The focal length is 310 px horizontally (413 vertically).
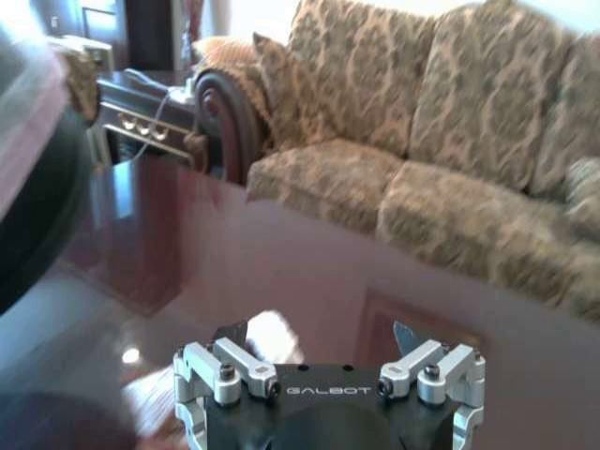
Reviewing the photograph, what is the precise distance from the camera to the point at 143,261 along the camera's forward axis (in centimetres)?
51.5

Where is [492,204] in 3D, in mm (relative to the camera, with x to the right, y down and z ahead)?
(688, -65, 1122)

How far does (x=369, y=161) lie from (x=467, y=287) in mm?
831

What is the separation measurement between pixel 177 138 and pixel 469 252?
1.35 metres

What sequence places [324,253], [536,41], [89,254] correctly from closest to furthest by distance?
[89,254], [324,253], [536,41]

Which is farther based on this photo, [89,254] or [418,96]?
[418,96]

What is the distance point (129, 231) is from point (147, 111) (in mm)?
1192

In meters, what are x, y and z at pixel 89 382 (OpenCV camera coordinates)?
(-0.241, 0.129, 0.333)

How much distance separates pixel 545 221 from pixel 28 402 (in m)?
1.39

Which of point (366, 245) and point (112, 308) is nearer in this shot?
point (112, 308)

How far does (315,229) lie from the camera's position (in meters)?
0.70

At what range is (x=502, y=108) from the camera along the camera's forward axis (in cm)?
137.7

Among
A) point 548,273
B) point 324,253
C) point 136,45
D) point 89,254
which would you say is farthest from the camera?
point 136,45

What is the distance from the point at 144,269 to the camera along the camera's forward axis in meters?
0.50

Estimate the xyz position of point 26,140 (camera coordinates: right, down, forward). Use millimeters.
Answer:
(-189, -45, 203)

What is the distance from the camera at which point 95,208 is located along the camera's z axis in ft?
2.03

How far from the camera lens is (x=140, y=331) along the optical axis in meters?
0.40

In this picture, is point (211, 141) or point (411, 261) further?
point (211, 141)

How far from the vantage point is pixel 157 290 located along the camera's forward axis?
46.5 cm

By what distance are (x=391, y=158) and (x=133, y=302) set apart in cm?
130.3

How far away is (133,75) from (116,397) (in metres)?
1.88

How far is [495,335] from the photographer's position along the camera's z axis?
1.649ft

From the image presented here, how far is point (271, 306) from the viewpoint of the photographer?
18.74 inches
